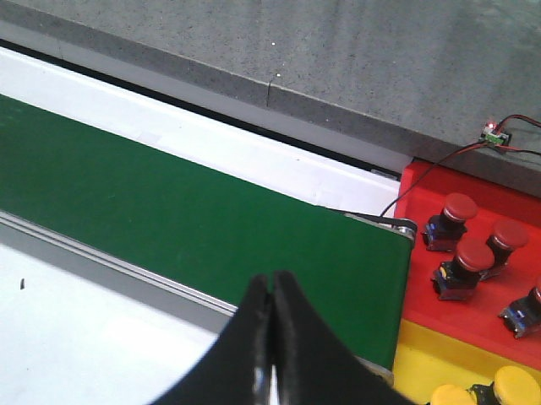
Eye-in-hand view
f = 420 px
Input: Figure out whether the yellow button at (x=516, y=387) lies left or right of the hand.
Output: right
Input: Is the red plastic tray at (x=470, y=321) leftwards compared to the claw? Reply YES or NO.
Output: NO
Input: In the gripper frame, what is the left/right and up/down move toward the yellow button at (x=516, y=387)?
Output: right 20.0 cm, down 20.0 cm
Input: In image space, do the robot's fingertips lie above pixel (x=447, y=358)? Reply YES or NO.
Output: YES
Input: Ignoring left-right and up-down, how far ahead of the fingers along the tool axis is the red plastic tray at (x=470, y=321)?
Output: ~29.0 cm
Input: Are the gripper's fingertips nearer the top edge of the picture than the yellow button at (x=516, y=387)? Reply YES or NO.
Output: YES
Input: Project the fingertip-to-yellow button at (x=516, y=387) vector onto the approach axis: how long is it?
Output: ~16.9 cm
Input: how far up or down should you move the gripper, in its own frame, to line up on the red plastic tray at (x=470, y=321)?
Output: down 22.6 cm
